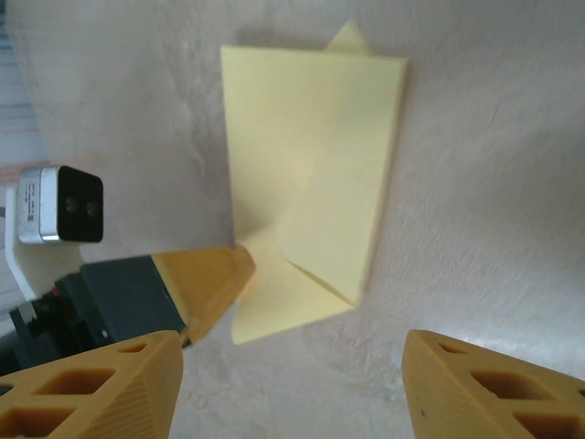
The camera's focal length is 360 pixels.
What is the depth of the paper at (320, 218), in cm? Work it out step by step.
Actual size ≈ 12.8 cm
Endpoints: (314, 52), (324, 318)
Size in pixels = √((324 − 314)² + (318 − 52)²) = 266 px
Depth = focal length × actual size ÷ size in pixels = 360 × 12.8 ÷ 266 = 17.3 cm
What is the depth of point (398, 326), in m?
0.15
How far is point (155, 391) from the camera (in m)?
0.08
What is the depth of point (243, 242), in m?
0.23
